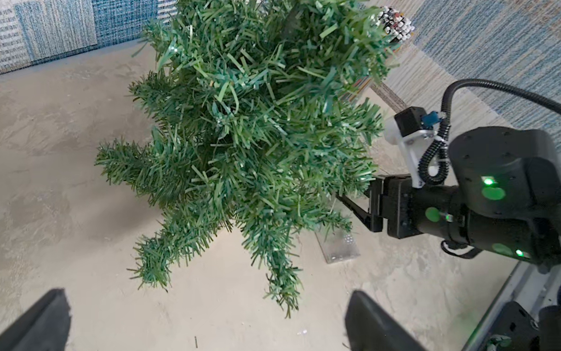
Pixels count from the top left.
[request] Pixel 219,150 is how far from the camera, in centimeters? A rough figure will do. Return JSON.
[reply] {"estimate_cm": 23}
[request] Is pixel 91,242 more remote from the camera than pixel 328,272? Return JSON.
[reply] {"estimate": false}
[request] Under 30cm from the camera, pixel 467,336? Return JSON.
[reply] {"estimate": false}
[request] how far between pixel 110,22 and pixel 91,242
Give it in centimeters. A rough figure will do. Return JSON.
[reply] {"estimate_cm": 41}
